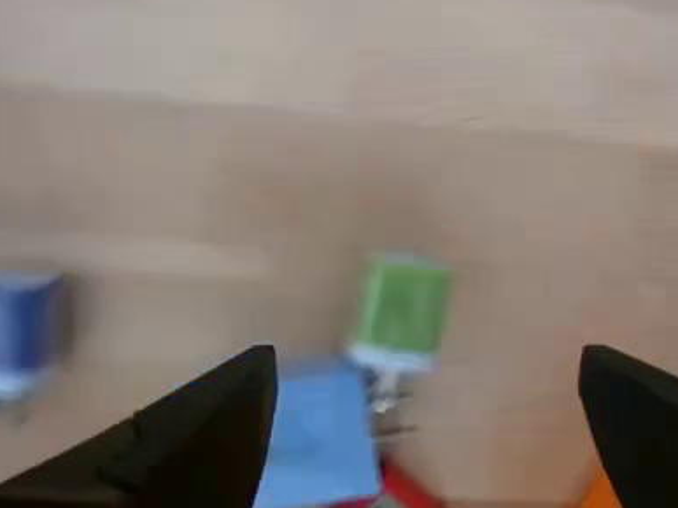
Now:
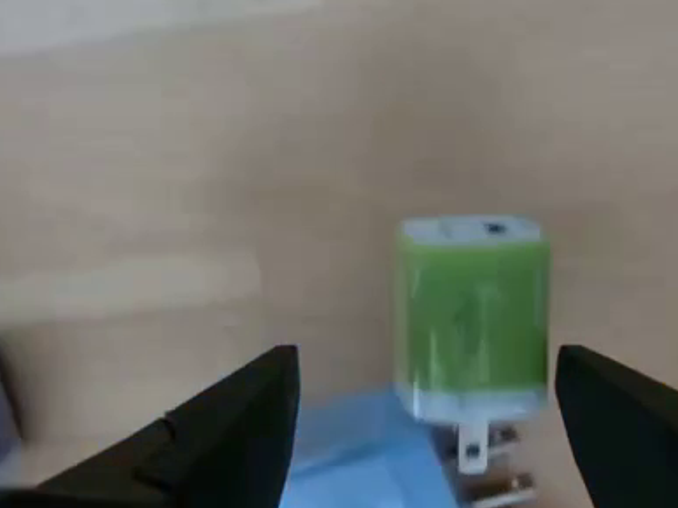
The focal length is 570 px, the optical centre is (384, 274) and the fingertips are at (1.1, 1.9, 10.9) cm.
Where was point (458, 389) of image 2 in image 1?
[386, 347]
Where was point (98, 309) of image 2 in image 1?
[153, 267]
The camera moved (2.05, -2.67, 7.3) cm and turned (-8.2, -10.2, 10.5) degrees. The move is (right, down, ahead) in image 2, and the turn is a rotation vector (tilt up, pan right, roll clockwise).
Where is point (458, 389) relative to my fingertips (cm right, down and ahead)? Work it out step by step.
Same point in image 1: (386, 347)
Lens distortion: small
Corrected for the turn = (386, 347) rotated by (8.2, 10.2, -10.5) degrees = (494, 255)
Disparity in y = 255 − 389 = -134 px
Pixels from centre = 255 − 274 = -19 px
Depth = (focal length × move down − pixels from centre × move ahead) ÷ disparity = (570 × (-2.67) − (-19) × 7.3) ÷ (-134) = (-1521.9 − (-138.7)) ÷ (-134) = -1383.2 ÷ (-134) = 10.3 cm
Right of the camera = (x − centre x) × depth ÷ focal length = (458 − 384) × 10.3 ÷ 570 = 1.3 cm
Down from the camera = (y − centre y) × depth ÷ focal length = (389 − 274) × 10.3 ÷ 570 = 2.1 cm
Offset = (right, down, depth) − fingertips = (1.3, 2.1, 10.3) − (1.1, 1.9, 10.9) = (0.2, 0.2, -0.6) cm
Between the fingers? yes
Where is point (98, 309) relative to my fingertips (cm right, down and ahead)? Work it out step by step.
Same point in image 1: (153, 267)
Lens distortion: small
Corrected for the turn = (153, 267) rotated by (8.2, 10.2, -10.5) degrees = (258, 219)
Disparity in x = 258 − 98 = 160 px
Pixels from centre = 258 − 384 = -126 px
Depth = (focal length × move right − pixels from centre × move ahead) ÷ disparity = (570 × 2.05 − (-126) × 7.3) ÷ 160 = (1168.5 − (-919.8)) ÷ 160 = 2088.3 ÷ 160 = 13.1 cm
Right of the camera = (x − centre x) × depth ÷ focal length = (98 − 384) × 13.1 ÷ 570 = -6.6 cm
Down from the camera = (y − centre y) × depth ÷ focal length = (309 − 274) × 13.1 ÷ 570 = 0.8 cm
Offset = (right, down, depth) − fingertips = (-6.6, 0.8, 13.1) − (1.1, 1.9, 10.9) = (-7.7, -1.1, 2.2) cm
Between the fingers? no
